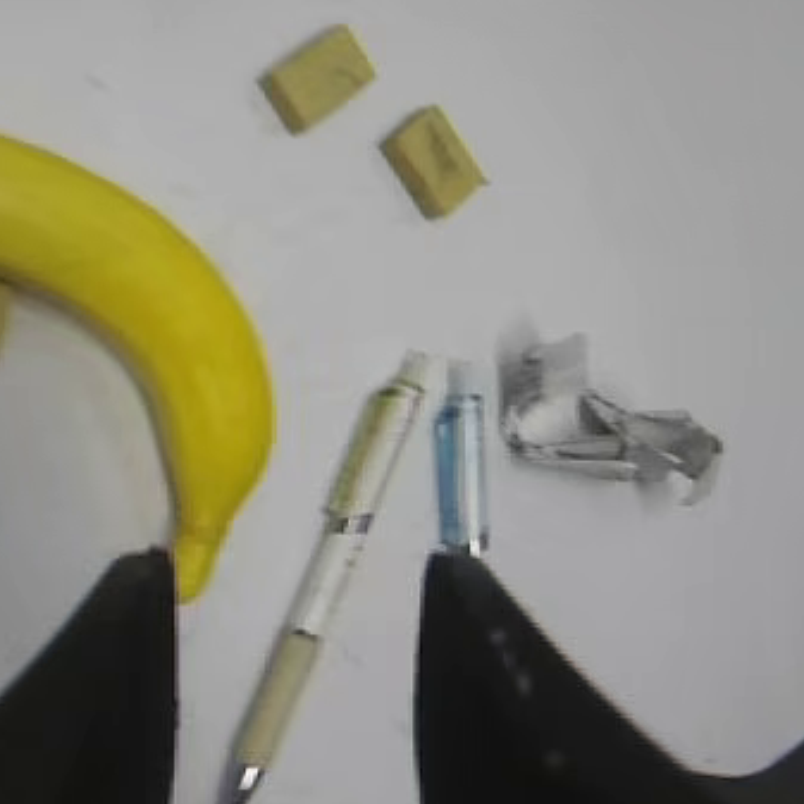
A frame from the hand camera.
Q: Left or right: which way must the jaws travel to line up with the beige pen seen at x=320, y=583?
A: right
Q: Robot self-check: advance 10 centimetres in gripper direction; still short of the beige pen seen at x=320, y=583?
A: yes
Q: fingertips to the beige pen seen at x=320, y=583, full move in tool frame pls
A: right 1.0 centimetres, down 12.4 centimetres, forward 20.1 centimetres
